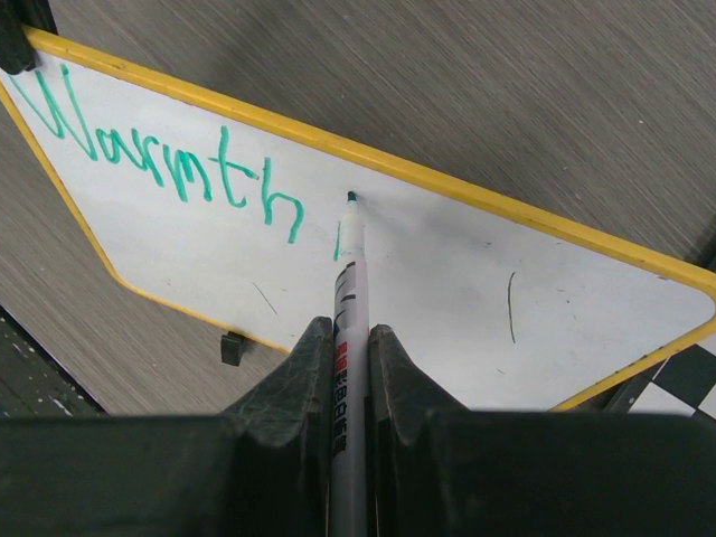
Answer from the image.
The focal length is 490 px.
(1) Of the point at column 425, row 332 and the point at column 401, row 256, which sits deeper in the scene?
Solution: the point at column 425, row 332
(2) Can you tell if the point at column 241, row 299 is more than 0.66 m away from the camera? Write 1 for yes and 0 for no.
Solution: 0
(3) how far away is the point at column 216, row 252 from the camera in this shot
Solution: 0.256 m
